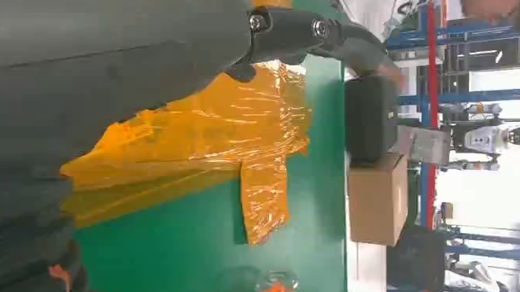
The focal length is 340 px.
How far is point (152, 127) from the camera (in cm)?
31.5
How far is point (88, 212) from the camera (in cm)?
26.5
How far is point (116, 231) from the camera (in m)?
0.287
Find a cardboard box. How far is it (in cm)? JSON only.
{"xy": [378, 182], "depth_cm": 85.8}
